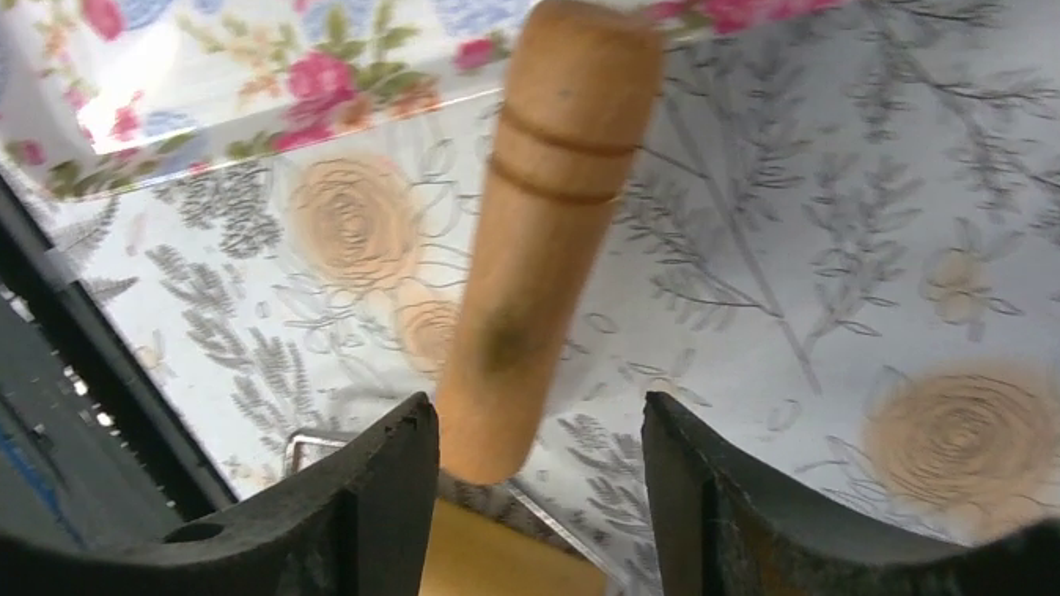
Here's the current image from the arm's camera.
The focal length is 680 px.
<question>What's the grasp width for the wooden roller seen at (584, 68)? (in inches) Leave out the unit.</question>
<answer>1.0</answer>
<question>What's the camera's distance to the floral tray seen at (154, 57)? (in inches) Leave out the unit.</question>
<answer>7.2</answer>
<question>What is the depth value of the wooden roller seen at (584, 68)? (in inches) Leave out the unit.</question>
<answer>4.7</answer>
